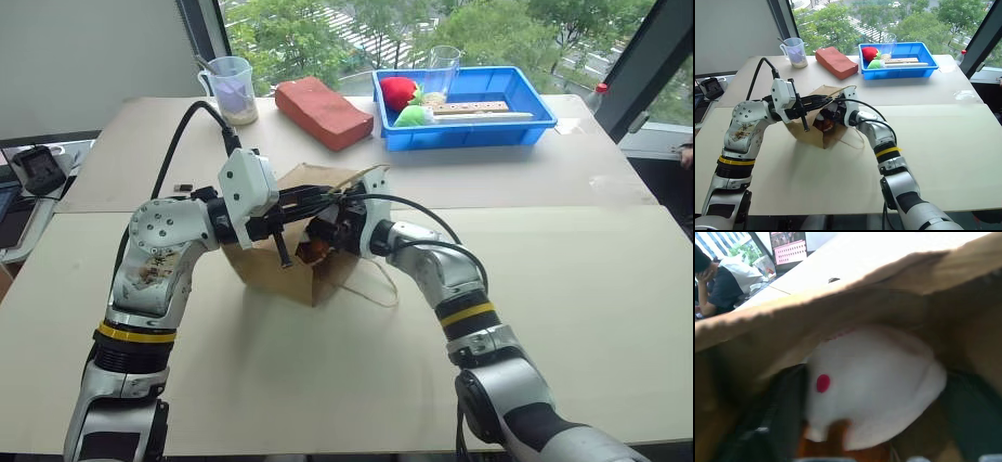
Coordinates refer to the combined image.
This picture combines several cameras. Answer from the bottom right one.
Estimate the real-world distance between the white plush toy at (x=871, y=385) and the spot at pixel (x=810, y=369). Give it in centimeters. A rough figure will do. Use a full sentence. From the white plush toy at (x=871, y=385) to the spot at pixel (x=810, y=369) it is 3 centimeters.
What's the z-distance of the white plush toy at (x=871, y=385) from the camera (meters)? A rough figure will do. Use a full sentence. The z-distance from the camera to the white plush toy at (x=871, y=385) is 0.08 meters.
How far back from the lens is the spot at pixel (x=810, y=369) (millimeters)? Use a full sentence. The spot at pixel (x=810, y=369) has a depth from the camera of 93 millimeters.
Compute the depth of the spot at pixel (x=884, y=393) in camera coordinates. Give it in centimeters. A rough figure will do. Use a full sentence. The camera is separated from the spot at pixel (x=884, y=393) by 8 centimeters.
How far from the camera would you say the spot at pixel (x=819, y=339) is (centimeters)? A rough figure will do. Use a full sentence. Along the camera's viewing axis, the spot at pixel (x=819, y=339) is 9 centimeters out.
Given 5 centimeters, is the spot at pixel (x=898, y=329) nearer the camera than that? No
